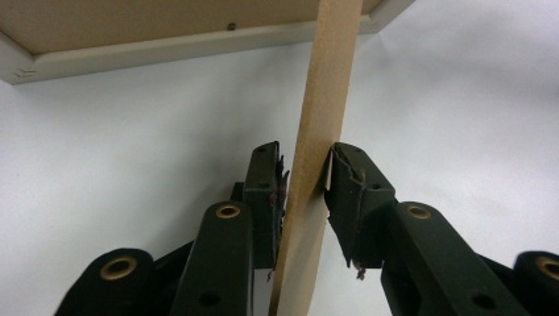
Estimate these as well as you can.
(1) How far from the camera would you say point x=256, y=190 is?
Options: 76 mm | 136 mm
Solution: 76 mm
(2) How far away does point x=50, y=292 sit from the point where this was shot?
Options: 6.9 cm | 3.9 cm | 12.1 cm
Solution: 12.1 cm
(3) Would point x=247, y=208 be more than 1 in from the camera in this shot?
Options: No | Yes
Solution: Yes
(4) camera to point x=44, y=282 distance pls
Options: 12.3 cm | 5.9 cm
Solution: 12.3 cm
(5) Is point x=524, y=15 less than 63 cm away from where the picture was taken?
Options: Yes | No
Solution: Yes
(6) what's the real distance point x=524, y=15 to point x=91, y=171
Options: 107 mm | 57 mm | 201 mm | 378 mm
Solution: 378 mm
